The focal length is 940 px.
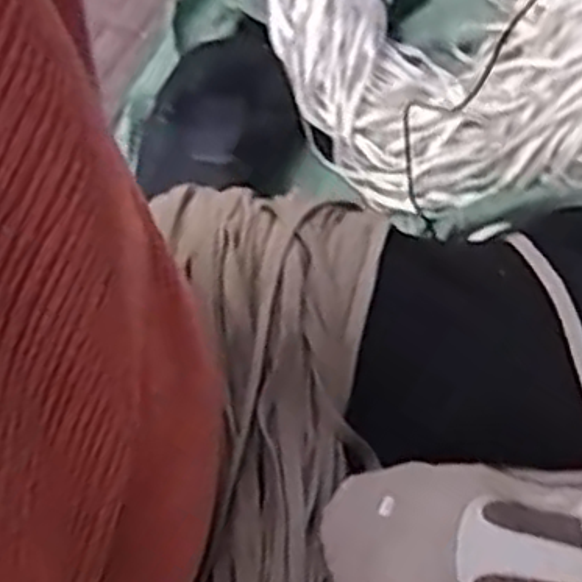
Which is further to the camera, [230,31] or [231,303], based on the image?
[230,31]

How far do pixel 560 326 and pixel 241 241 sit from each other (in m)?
0.155

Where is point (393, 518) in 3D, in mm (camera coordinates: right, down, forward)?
(41, 91, 368)

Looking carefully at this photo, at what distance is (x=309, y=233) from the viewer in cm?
45.7

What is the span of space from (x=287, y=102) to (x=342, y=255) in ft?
1.848

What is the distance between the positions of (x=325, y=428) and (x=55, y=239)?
192 mm

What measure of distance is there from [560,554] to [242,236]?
0.211 meters

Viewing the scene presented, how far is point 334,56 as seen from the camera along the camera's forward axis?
98.6 cm

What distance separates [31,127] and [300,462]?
21.2 cm

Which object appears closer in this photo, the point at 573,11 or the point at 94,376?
the point at 94,376

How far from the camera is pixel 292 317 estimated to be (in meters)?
0.433

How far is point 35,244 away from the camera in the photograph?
0.256 m

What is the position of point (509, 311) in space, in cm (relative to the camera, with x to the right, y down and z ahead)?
(9.8, 0.9, 42.0)

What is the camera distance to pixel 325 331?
0.431 metres

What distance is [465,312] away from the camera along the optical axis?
42.7cm

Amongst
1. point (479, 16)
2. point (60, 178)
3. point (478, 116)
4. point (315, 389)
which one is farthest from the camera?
point (479, 16)

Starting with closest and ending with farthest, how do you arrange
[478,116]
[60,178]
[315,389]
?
[60,178] → [315,389] → [478,116]

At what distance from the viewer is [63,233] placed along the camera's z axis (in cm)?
26.0

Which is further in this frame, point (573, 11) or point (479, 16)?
point (479, 16)

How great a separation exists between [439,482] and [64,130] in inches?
8.36

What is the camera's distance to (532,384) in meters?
0.411

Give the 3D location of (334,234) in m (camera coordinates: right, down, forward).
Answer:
(0.022, -0.026, 0.461)

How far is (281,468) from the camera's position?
411 millimetres
